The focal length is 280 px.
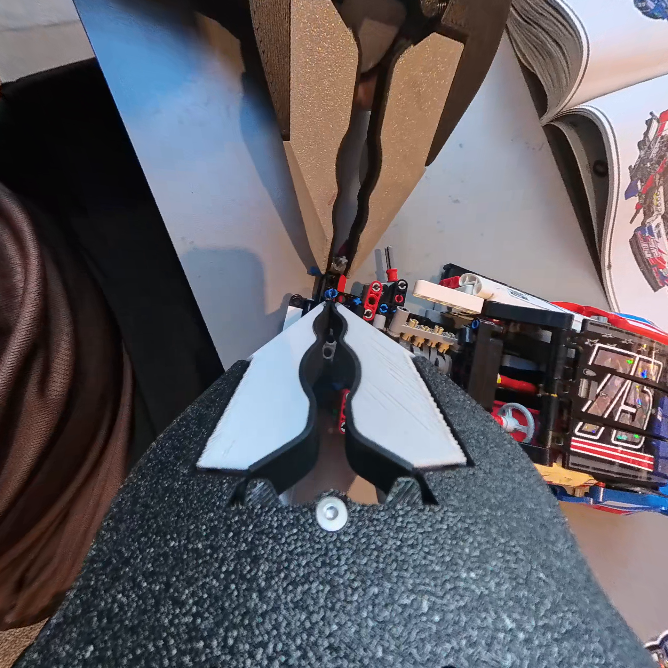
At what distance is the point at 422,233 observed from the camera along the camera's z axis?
0.198 m

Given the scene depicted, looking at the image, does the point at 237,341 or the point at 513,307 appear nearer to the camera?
the point at 513,307

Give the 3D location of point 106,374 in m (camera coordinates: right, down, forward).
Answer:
(-0.172, 0.031, 0.212)

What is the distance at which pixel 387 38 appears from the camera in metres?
0.115

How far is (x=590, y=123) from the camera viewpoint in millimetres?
214

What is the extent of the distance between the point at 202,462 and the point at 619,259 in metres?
0.319

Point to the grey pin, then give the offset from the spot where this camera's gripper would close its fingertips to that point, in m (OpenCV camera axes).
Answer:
(339, 261), offset (0.003, -0.025, -0.001)

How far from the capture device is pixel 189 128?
168 mm

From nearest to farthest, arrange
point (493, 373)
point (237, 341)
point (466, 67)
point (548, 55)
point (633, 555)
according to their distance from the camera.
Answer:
1. point (466, 67)
2. point (493, 373)
3. point (237, 341)
4. point (548, 55)
5. point (633, 555)

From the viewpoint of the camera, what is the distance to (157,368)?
0.752 feet

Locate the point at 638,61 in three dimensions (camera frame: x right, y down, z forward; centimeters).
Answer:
(22.7, -20.3, 20.8)

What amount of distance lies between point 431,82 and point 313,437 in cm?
13.8

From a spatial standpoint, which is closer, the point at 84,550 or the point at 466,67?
the point at 466,67

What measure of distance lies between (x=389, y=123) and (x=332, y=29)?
0.035m

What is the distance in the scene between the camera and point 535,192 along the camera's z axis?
22.0 centimetres

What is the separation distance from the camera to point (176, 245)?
164mm

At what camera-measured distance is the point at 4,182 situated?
0.720ft

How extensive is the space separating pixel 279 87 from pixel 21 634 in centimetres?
109.2

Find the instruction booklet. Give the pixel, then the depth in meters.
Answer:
(585, 72), 0.194 meters
